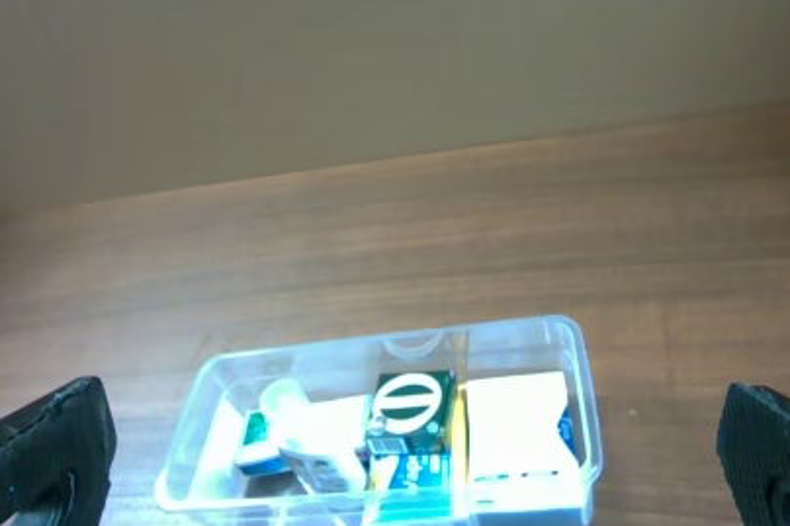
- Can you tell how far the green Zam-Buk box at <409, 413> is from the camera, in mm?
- Approximately 488 millimeters.
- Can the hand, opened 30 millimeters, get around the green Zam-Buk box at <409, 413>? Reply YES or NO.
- NO.
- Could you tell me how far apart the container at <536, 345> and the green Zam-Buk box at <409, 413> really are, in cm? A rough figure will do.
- Approximately 11 centimeters.
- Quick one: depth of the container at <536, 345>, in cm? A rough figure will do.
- Approximately 50 centimeters.
